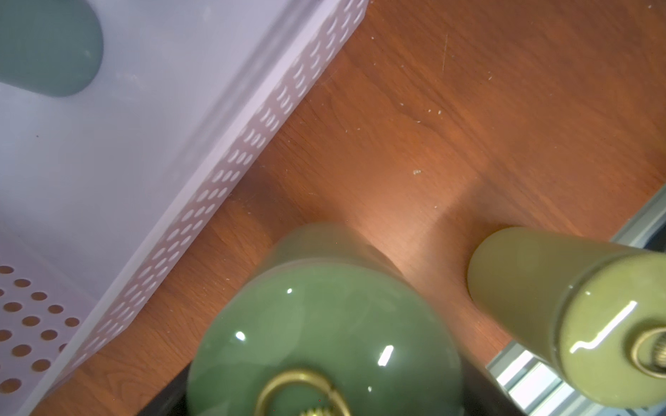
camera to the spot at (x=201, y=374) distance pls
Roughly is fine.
6 cm
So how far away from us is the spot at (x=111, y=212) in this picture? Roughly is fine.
19 cm
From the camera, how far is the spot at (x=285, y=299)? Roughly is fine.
6 cm
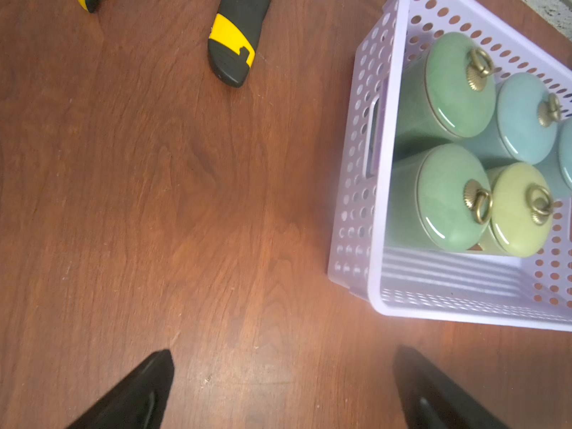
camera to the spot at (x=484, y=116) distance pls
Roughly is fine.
20 cm
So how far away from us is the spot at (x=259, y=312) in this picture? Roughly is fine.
22 cm
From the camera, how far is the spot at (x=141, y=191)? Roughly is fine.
19 cm
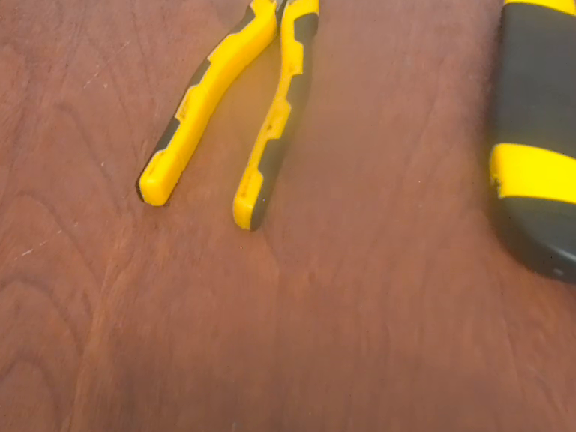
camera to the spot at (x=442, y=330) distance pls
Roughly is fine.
17 cm
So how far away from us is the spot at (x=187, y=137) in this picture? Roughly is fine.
20 cm
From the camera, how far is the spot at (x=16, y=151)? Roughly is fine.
22 cm
